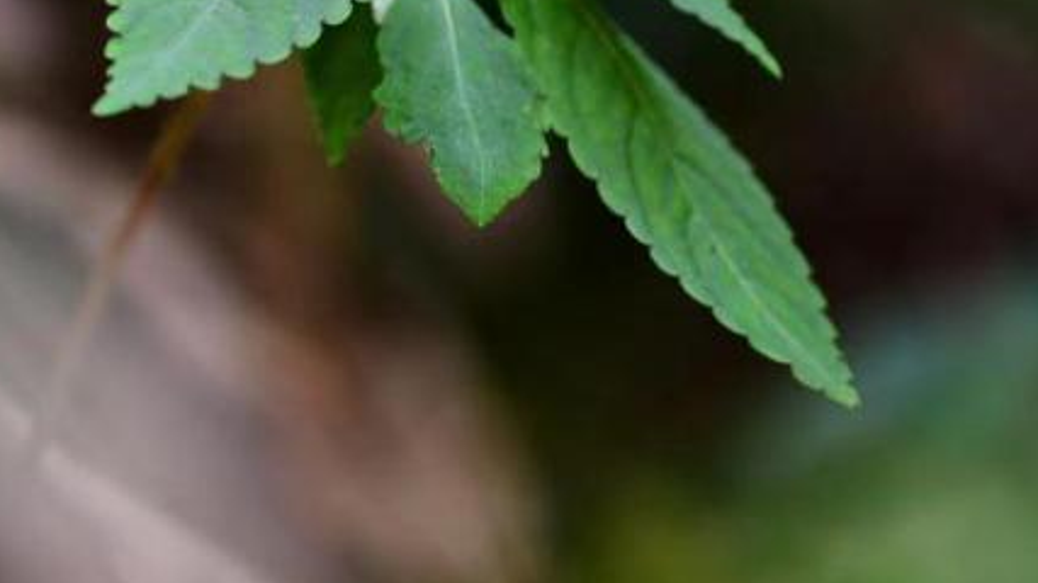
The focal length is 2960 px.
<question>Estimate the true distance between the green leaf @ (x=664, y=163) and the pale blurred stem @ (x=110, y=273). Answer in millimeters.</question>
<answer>117 millimetres.</answer>
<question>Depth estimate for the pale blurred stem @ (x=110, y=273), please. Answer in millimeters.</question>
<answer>494 millimetres.</answer>
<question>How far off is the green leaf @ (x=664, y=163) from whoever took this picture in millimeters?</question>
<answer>411 millimetres.</answer>
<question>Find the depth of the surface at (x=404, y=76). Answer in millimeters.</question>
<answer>402 millimetres.</answer>
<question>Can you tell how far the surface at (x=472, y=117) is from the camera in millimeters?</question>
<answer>400 millimetres.</answer>
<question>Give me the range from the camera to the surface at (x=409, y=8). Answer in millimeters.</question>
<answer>412 millimetres.</answer>
